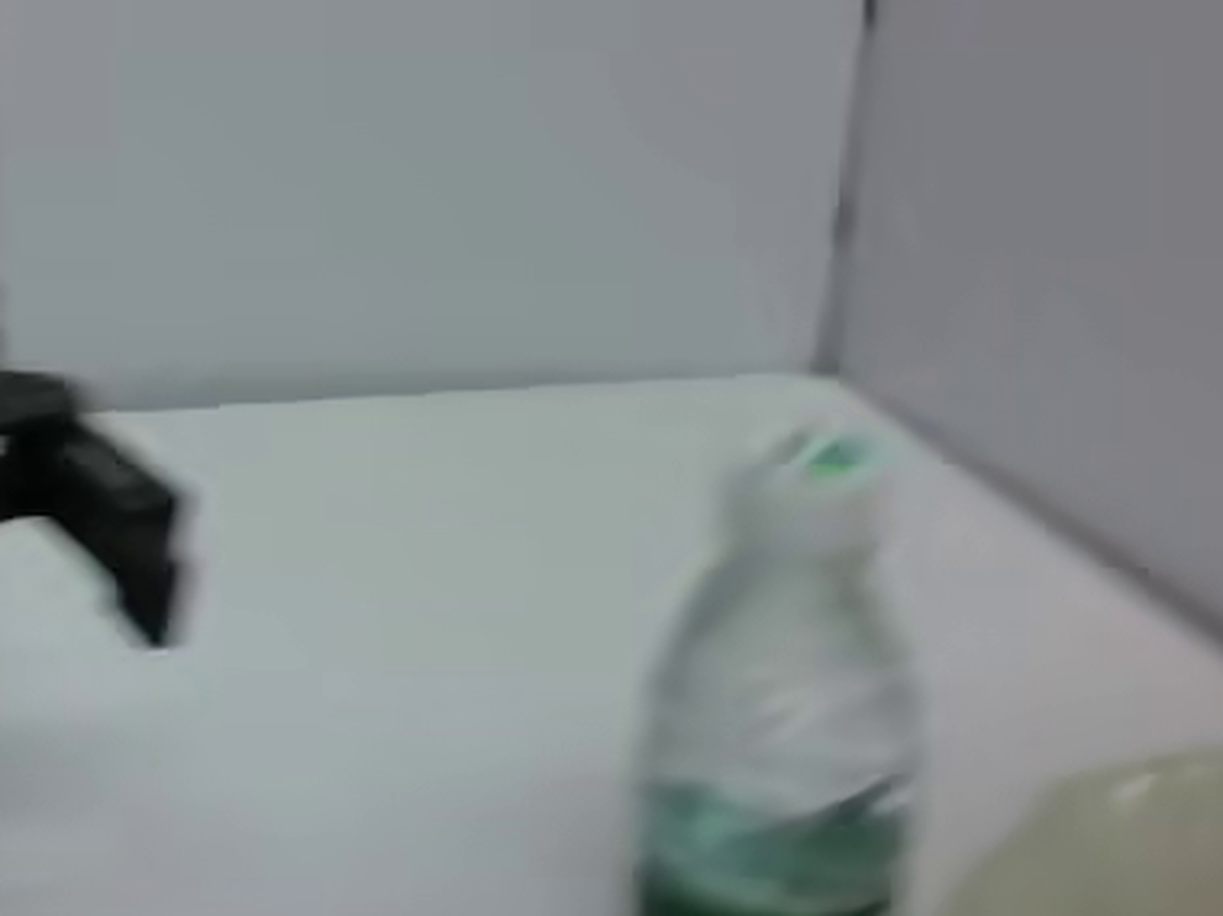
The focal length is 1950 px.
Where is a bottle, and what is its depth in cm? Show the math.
Pixel: (779, 769)
Edges: (644, 804), (905, 819)
Apparent size = sqrt((905 - 644)**2 + (819 - 804)**2) = 261 px
Real size ~ 5.4 cm
Distance from the camera = focal length * real size / apparent size = 1950 * 5.4 / 261 = 40.3 cm
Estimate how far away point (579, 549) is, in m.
0.758
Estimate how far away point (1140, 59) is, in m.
0.725
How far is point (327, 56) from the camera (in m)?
0.844
